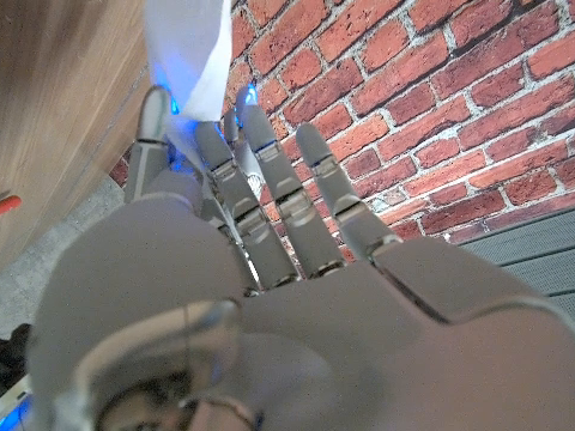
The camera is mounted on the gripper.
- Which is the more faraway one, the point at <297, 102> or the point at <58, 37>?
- The point at <297, 102>
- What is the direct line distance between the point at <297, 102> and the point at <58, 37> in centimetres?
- 51.7cm
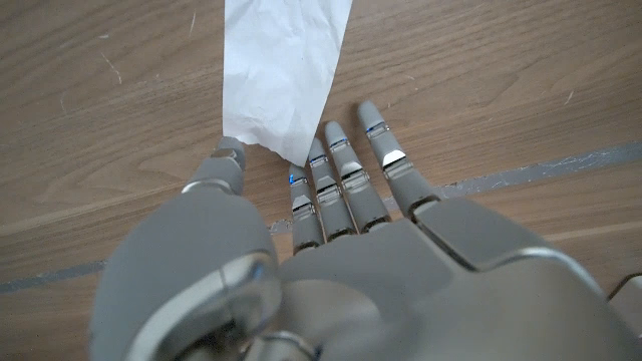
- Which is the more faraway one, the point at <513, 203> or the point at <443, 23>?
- The point at <513, 203>
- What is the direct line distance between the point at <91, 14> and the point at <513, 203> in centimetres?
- 37.3cm
